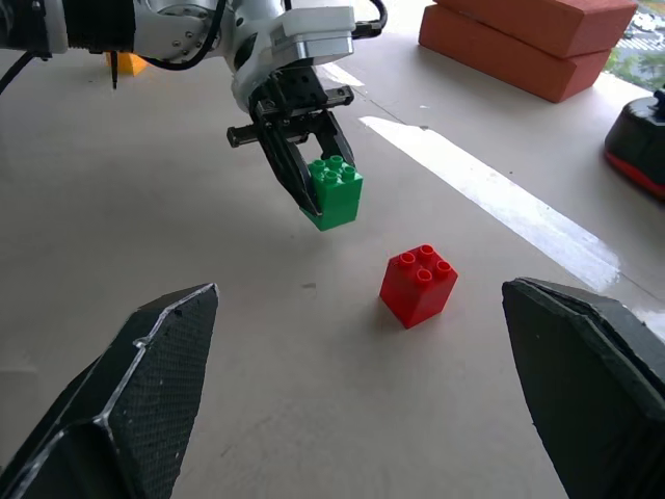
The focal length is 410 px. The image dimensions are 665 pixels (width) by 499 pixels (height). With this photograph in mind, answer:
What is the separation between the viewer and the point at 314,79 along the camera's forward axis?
0.921 feet

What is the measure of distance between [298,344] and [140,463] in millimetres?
166

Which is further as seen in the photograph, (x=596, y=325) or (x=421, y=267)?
(x=421, y=267)

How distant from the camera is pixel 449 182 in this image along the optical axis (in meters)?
0.35

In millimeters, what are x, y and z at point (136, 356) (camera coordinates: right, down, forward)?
(-30, 17, 65)

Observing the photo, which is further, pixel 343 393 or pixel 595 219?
pixel 595 219

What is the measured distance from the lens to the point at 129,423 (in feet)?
0.20

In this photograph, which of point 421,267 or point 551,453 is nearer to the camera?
point 551,453

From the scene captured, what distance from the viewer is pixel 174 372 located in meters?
0.07

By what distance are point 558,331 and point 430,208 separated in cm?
25.4

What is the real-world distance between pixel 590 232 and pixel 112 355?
0.35 metres

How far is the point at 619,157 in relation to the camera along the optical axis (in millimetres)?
386

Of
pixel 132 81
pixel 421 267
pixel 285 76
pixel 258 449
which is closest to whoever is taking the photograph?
pixel 258 449

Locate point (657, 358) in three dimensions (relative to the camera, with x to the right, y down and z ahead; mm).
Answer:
(50, 17, 61)

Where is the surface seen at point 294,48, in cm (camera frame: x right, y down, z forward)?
(-1.8, -11.6, 23.4)

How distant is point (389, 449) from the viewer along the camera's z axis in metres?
0.19

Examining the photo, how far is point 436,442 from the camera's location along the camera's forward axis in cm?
19.3

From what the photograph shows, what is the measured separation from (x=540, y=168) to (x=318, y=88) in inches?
8.91

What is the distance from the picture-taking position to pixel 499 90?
1.629 feet

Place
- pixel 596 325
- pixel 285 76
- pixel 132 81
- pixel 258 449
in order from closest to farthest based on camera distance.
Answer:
1. pixel 596 325
2. pixel 258 449
3. pixel 285 76
4. pixel 132 81

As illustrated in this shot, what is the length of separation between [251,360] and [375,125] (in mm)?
282

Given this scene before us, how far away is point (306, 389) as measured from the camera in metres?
0.21
